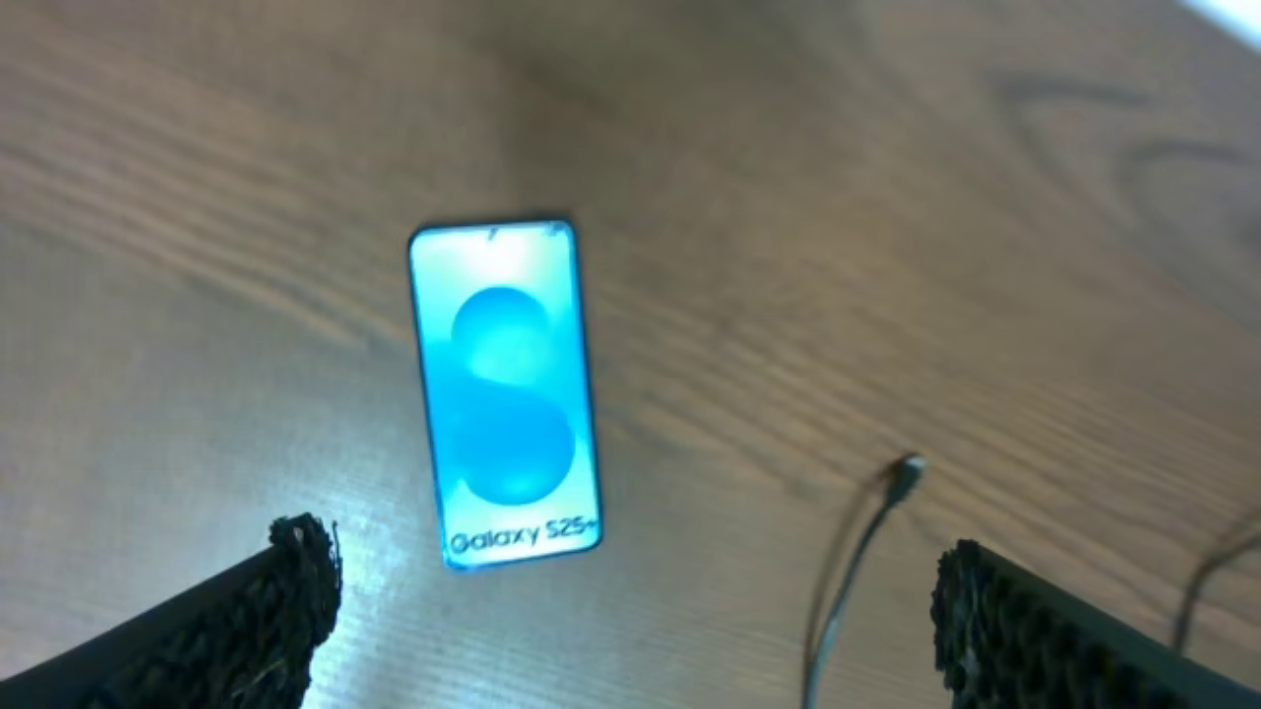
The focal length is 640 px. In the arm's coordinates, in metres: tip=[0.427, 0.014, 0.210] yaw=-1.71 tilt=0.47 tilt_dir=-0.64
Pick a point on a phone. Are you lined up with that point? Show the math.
Phone: pixel (497, 292)
Going straight down, the gripper lands at: (525, 406)
Gap right in the image ≈ -0.013 m
Gap up in the image ≈ 0.054 m
Image right, in the arm's axes = (cos(yaw), sin(yaw)) = (cos(-1.71), sin(-1.71)) = (-0.139, -0.990)
Image up, in the arm's axes = (-sin(yaw), cos(yaw)) = (0.990, -0.139)
Move = gap right * image right + gap up * image up = -0.013 * (-0.139, -0.990) + 0.054 * (0.990, -0.139) = (0.055, 0.005) m
Goal = tip + move = (0.427, 0.014) + (0.055, 0.005) = (0.482, 0.019) m
Length of the move = sqrt(0.055^2 + 0.005^2) = 0.055 m
Lined up (within 0.02 m)? 0.055 >= 0.02, so no
